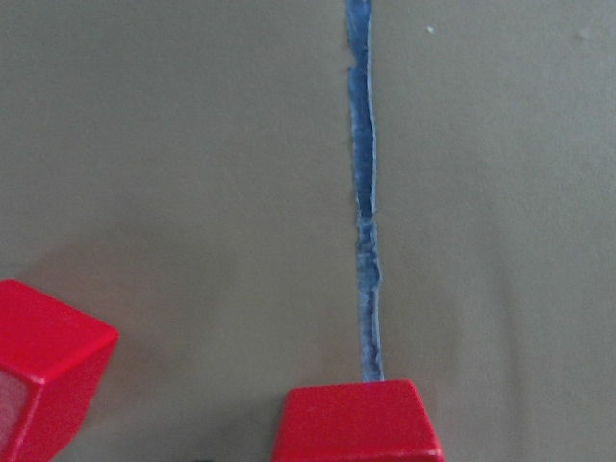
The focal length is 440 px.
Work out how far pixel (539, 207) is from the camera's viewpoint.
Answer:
20.0cm.
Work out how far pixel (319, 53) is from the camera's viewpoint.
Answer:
20.3cm.
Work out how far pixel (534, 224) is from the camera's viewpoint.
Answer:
20.0cm.
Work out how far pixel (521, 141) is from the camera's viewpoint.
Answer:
19.9cm.
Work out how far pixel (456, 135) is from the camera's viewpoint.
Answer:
20.1cm.
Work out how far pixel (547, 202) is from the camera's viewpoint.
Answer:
20.0cm.
